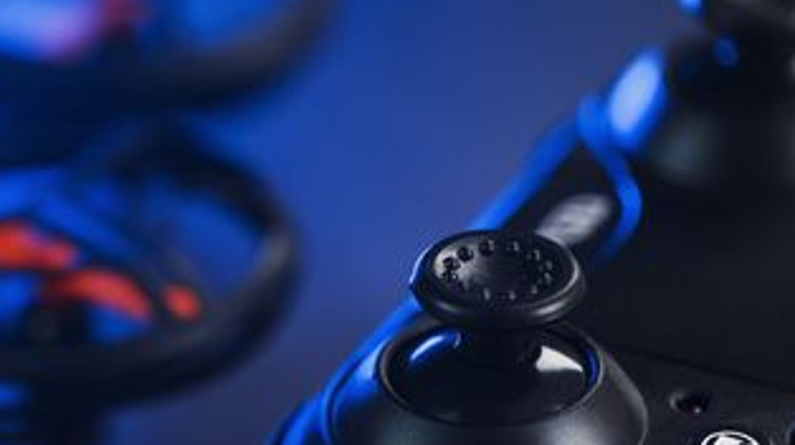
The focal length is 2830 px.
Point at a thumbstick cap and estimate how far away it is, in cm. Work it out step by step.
Pixel: (497, 281)
Edges: (411, 281), (586, 281)
Size in the image = 586 - 411 = 175 px
Actual size ~ 1.6 cm
Depth = focal length * actual size / size in the image = 2830 * 1.6 / 175 = 25.9 cm
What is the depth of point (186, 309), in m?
0.326
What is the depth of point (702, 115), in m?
0.308
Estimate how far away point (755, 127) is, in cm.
30.5
